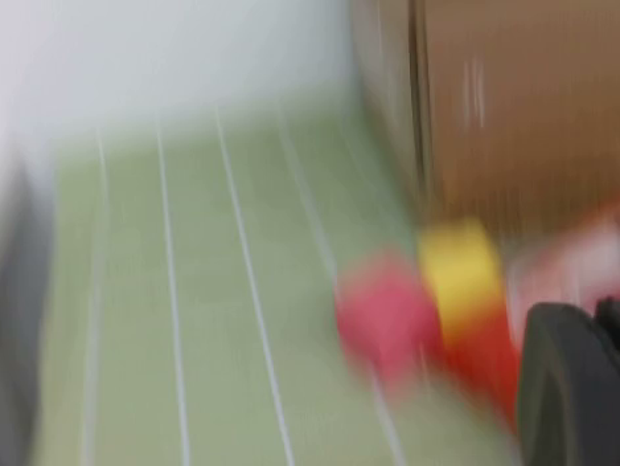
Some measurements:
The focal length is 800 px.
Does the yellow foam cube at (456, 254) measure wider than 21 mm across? yes
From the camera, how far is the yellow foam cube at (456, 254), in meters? 0.430 m, roughly.
